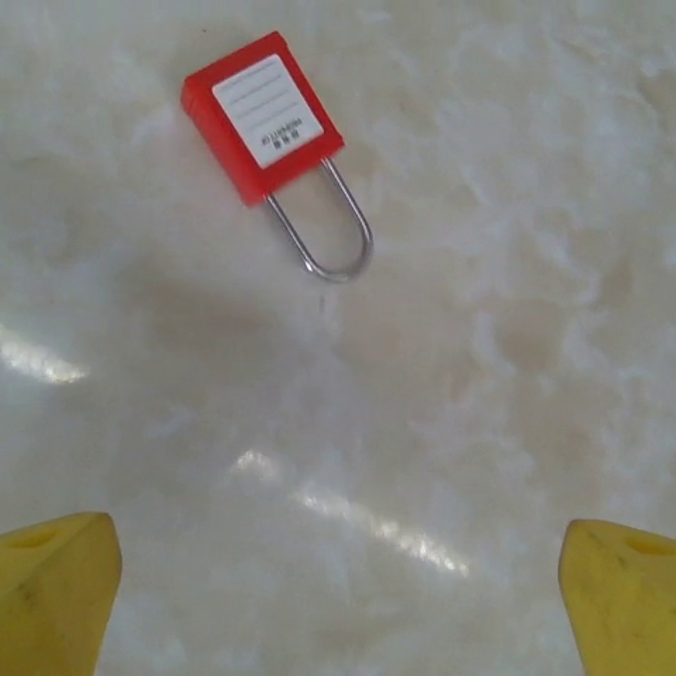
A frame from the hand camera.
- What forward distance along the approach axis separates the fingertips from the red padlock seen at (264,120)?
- 13.3cm
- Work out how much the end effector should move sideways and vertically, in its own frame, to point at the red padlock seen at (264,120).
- Left 2.6cm and up 5.7cm
